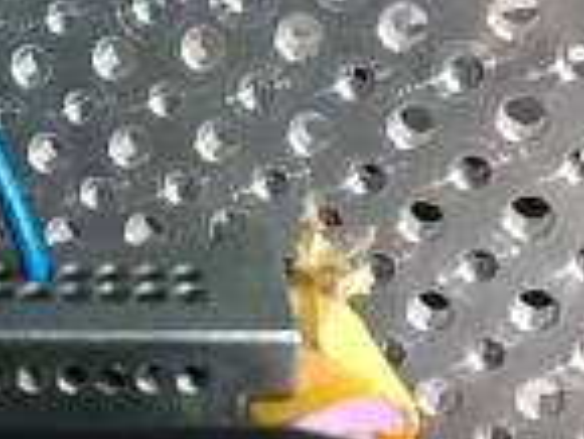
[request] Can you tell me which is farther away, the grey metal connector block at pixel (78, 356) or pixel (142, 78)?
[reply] Pixel (142, 78).
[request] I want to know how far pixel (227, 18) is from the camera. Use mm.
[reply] Roughly 248 mm.
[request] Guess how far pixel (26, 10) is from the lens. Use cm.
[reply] Roughly 25.7 cm.
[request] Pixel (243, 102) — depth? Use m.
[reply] Roughly 0.255 m.
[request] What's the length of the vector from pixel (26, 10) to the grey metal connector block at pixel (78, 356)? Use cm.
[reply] Roughly 15.8 cm.
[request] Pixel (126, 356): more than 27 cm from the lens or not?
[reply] No.
